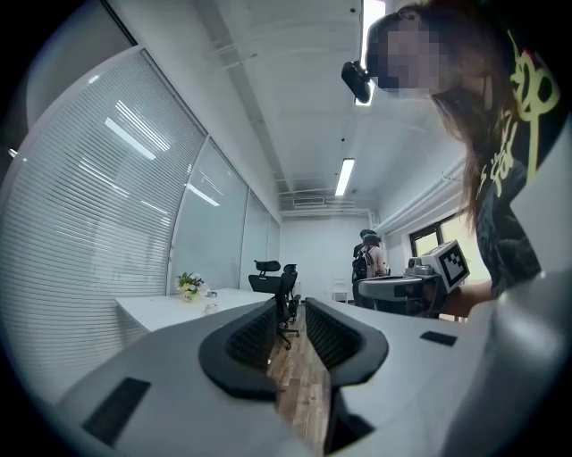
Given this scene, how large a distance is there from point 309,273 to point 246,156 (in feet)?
10.90

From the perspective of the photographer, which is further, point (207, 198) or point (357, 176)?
point (357, 176)

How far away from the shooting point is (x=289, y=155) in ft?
9.08

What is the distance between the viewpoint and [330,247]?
389.3 centimetres

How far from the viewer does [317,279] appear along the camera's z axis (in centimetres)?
366.8

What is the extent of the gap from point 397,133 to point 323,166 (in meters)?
1.76

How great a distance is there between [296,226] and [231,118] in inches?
130.80

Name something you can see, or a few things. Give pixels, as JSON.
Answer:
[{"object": "person", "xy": [369, 258]}]

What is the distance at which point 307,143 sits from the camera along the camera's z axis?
2426 millimetres

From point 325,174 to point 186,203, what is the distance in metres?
3.19

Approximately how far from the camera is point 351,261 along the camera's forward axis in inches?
144.41

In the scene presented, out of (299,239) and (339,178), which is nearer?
(339,178)

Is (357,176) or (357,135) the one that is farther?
(357,176)

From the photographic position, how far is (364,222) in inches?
155.55

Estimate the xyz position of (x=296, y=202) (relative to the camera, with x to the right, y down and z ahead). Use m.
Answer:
(0.276, -0.787, 3.812)

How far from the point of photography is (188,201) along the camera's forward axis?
1012 mm

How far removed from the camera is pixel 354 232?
3.92m

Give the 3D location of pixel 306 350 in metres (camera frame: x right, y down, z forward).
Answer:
(0.242, 1.512, 1.330)
